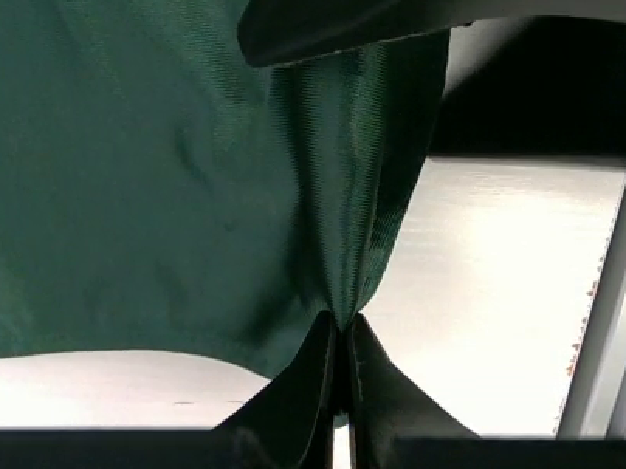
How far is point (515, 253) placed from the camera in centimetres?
19.9

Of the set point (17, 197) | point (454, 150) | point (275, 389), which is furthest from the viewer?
point (17, 197)

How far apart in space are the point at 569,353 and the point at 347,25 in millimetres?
159

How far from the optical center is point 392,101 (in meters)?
0.161

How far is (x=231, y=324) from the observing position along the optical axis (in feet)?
0.657

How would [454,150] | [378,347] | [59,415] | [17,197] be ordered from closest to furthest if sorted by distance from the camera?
[378,347] < [454,150] < [17,197] < [59,415]

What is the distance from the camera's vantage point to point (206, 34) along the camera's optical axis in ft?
0.543

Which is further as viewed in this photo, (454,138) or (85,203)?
(85,203)

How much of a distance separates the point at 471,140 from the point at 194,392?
0.131 metres

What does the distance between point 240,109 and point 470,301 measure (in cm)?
10.0

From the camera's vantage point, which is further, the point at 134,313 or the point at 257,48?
the point at 134,313

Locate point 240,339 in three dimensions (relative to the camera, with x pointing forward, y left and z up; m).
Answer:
(0.203, 0.024, -0.035)

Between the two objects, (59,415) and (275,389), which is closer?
(275,389)

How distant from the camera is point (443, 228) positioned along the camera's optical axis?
196 millimetres

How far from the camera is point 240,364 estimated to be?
0.208 metres

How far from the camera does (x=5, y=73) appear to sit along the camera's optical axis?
0.566 ft

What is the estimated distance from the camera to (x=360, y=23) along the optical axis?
105 mm

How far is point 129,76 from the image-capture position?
0.567ft

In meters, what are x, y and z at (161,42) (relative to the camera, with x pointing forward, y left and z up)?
(0.168, 0.040, 0.052)

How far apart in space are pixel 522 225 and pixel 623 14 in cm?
13.0

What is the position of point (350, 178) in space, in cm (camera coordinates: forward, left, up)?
(16.3, -1.0, 1.5)

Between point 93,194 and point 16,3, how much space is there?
0.054 m

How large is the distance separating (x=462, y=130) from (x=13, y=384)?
0.570 ft
